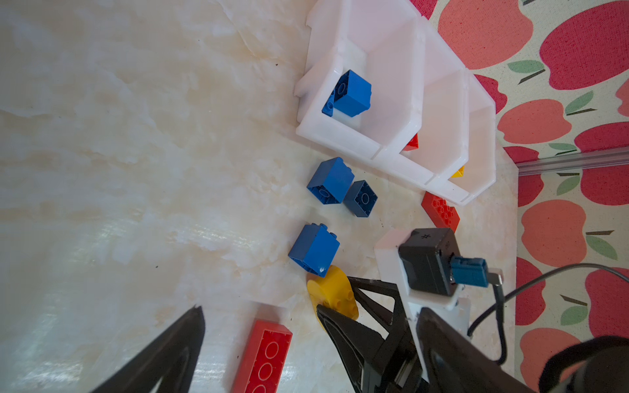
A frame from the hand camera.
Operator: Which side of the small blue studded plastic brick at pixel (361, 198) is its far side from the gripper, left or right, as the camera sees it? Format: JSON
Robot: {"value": "right"}
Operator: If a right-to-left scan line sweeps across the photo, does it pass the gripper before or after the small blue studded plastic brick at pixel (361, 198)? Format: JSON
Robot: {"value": "after"}
